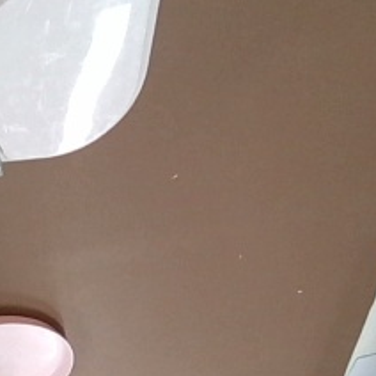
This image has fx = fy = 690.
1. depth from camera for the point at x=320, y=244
around 32 in
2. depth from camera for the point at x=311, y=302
around 36 in
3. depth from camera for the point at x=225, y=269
around 31 in
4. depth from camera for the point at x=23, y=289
around 28 in
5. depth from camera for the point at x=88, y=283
around 29 in
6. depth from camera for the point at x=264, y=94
around 25 in
